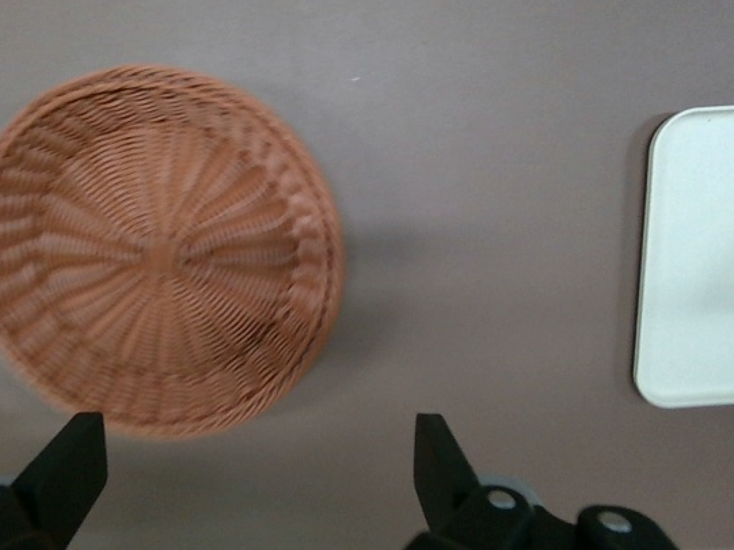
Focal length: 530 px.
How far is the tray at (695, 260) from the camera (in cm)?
47.8
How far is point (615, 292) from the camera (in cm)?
46.7
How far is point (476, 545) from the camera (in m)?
0.089
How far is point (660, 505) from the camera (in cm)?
51.0
